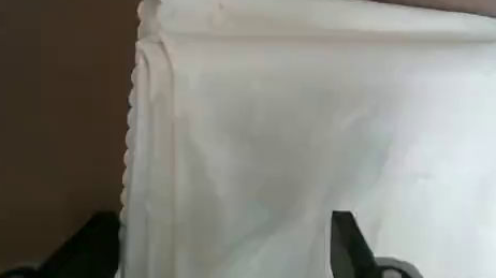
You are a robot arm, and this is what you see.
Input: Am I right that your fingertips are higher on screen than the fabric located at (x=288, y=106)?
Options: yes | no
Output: no
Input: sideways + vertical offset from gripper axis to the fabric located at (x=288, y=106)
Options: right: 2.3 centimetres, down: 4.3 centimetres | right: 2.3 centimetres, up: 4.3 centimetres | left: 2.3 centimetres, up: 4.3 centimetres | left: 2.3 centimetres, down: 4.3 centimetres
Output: right: 2.3 centimetres, up: 4.3 centimetres
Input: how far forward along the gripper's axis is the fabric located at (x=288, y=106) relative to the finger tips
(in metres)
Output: 0.007 metres
